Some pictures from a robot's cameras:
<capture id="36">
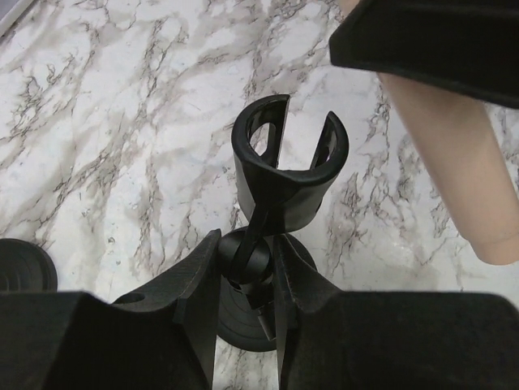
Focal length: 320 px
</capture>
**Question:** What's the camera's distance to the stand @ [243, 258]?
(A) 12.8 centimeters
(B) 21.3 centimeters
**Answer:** A

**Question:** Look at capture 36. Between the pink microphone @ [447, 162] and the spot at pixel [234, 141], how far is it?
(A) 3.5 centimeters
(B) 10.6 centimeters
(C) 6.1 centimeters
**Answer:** B

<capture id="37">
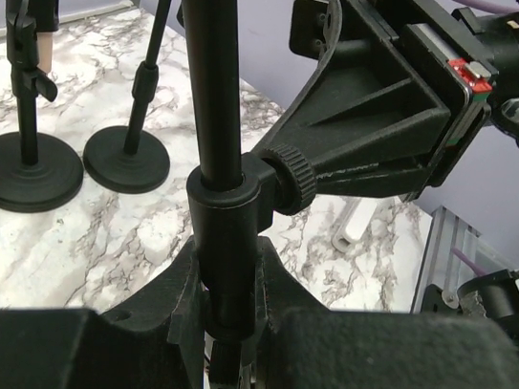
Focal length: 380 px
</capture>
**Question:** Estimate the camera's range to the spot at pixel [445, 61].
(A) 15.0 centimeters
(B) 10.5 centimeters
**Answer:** A

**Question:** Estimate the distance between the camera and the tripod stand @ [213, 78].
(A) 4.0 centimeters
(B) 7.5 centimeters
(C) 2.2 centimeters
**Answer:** B

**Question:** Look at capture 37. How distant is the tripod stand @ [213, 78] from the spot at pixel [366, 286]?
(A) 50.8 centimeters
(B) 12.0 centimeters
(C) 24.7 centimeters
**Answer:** A

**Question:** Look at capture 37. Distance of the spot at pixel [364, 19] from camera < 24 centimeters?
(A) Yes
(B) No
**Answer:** A

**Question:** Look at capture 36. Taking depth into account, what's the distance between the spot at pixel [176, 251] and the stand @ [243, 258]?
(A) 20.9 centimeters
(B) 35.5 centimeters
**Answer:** A

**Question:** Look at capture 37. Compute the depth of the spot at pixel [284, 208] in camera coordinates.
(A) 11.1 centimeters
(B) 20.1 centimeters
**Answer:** A

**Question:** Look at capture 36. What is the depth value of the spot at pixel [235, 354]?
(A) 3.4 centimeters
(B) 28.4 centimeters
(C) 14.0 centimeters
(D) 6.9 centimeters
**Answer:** B

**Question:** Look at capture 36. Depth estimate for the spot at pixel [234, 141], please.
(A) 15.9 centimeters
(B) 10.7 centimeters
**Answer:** B

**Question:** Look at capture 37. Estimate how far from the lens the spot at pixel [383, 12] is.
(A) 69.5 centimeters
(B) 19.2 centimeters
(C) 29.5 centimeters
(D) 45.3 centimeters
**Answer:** B

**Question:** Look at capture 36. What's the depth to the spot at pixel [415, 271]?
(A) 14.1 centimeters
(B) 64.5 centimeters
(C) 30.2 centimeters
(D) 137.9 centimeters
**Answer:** C

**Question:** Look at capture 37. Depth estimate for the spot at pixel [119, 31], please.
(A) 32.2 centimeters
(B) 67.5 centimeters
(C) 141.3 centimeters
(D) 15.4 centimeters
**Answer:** B

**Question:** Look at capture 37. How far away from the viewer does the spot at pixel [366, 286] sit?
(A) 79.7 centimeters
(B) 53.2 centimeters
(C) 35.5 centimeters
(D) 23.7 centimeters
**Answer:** B

